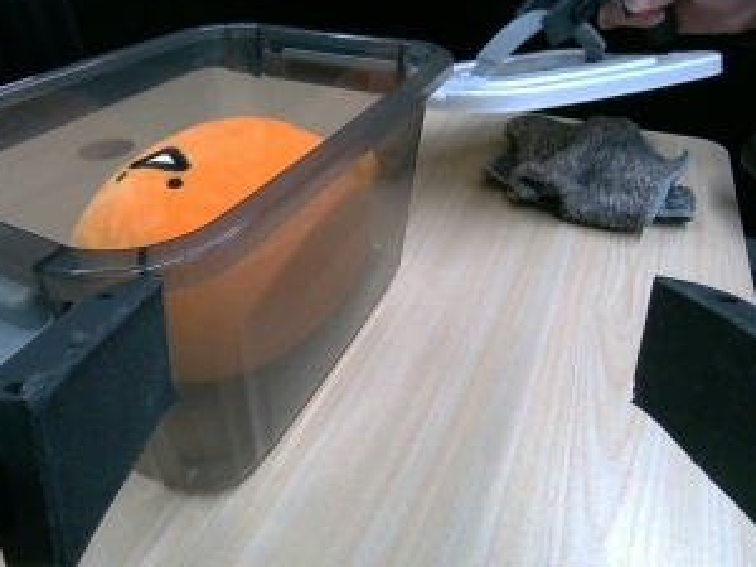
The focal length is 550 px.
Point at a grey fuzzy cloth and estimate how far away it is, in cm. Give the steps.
Location: (588, 170)
Opposite edges: (502, 155), (678, 184)
Size in pixels = sqrt((678 - 502)^2 + (184 - 155)^2) = 178 px
Actual size ≈ 13.1 cm
Distance = focal length * actual size / size in pixels = 550 * 13.1 / 178 = 40.5 cm
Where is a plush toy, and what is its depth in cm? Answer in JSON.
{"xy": [243, 316], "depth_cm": 17.7}
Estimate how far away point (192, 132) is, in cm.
23.9
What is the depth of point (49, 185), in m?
0.270
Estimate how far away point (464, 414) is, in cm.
25.3
